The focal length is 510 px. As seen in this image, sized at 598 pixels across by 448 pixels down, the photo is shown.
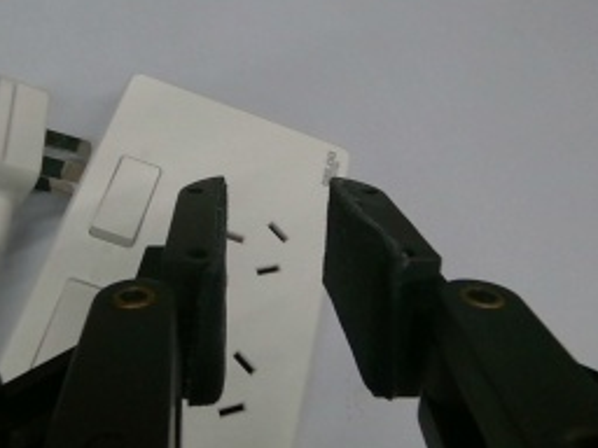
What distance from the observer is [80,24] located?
20.2 cm

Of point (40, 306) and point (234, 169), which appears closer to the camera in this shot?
point (40, 306)

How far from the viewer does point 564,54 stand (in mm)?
289

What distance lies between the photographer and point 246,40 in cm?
22.6

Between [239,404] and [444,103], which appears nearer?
[239,404]

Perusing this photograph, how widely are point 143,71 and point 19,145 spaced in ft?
0.24

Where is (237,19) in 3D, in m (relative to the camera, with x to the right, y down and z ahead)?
(-0.029, -0.094, 0.229)

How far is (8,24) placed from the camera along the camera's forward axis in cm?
19.2

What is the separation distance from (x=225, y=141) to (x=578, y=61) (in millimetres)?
218

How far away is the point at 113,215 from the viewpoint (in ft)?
0.50

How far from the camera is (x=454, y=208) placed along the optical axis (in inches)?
8.88

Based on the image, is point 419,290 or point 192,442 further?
point 192,442

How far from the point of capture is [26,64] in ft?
0.62

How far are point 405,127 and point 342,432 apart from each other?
0.13 m

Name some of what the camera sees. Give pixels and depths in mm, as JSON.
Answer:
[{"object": "rocker switch", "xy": [127, 197], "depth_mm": 157}, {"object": "white plug", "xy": [5, 134], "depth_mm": 143}]

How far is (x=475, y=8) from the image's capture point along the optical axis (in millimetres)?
282

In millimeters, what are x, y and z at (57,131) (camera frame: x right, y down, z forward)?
(-92, -35, 182)

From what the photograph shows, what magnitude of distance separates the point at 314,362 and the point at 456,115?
139mm
